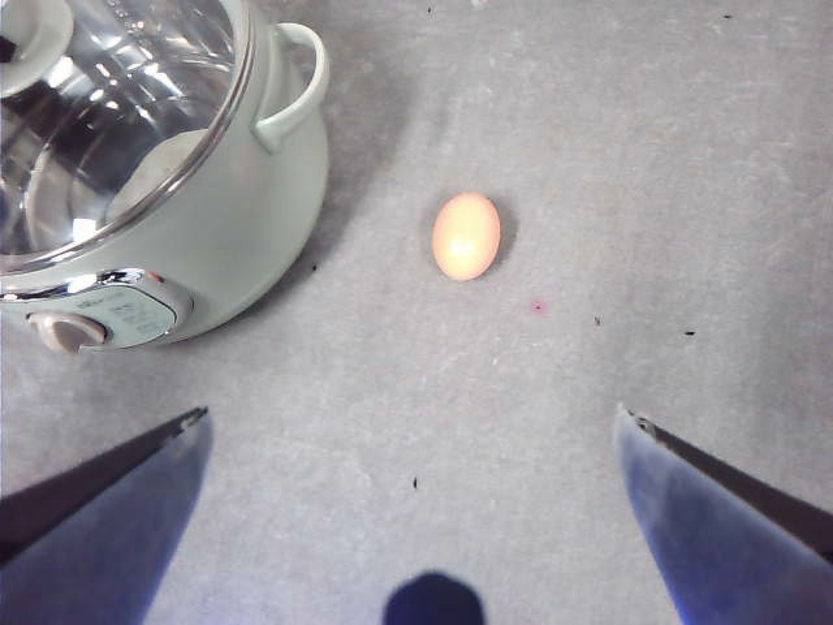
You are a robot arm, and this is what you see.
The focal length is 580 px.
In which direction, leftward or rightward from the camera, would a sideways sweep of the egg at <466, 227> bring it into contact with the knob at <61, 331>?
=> leftward
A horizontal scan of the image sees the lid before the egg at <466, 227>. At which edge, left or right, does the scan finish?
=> right
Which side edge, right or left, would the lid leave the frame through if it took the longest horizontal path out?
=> right
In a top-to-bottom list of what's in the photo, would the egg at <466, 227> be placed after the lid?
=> yes
